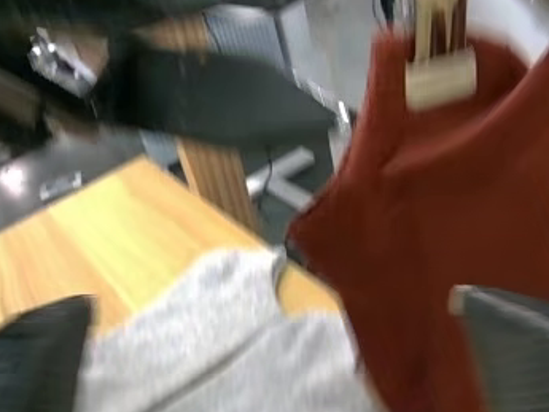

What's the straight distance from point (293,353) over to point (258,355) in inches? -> The distance is about 0.8 in.
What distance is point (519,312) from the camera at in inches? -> Approximately 3.5 in.
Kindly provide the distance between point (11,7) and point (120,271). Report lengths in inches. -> Around 14.9 in.
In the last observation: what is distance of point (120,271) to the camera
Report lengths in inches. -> Maybe 18.3 in.
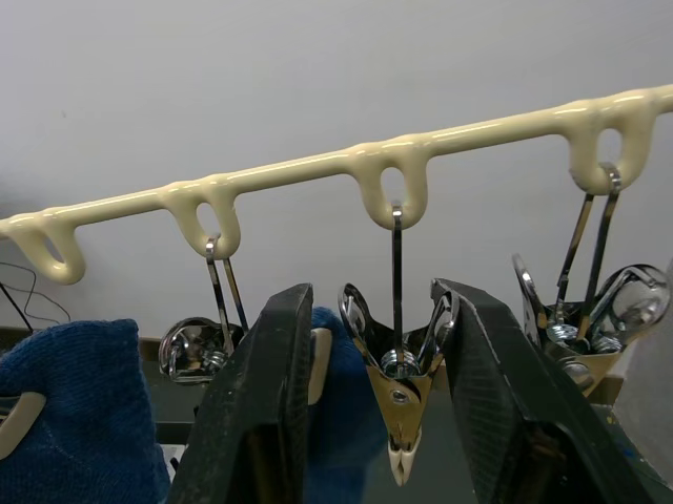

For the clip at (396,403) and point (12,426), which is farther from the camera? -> The farther one is point (12,426).
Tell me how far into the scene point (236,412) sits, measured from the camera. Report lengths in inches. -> Estimated at 2.5 in.
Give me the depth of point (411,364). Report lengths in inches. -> Depth: 3.2 in.
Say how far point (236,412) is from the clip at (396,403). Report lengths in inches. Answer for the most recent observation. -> It comes to 1.5 in.
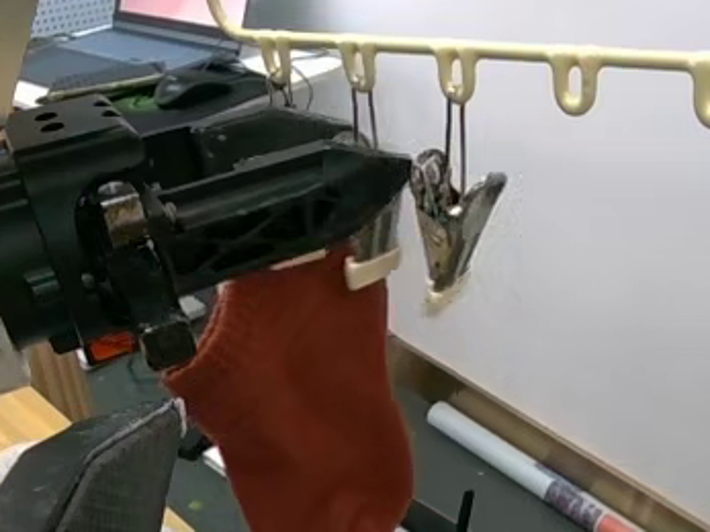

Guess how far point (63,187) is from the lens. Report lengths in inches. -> The depth is 7.3 in.
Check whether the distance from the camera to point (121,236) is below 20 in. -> yes
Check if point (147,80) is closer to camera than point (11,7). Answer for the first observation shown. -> no
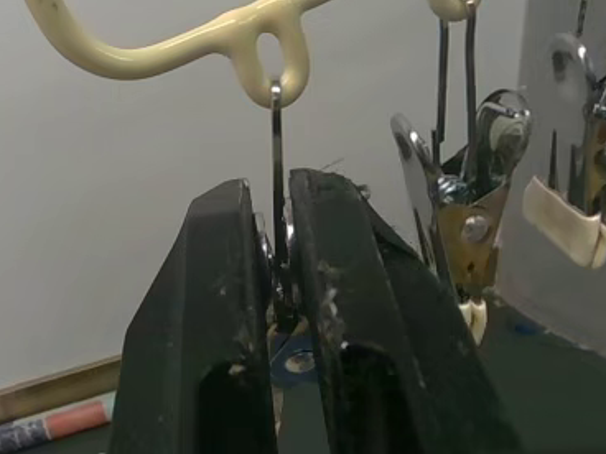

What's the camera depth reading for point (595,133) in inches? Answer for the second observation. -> Approximately 3.5 in.
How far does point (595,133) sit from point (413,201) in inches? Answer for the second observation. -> 1.7 in or so.
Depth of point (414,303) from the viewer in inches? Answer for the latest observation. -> Depth: 3.0 in.
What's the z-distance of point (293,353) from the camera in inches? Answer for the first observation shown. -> Maybe 13.8 in.
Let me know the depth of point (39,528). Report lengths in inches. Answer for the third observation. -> Somewhere near 2.7 in.
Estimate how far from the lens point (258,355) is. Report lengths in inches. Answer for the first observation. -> That's 14.1 in.
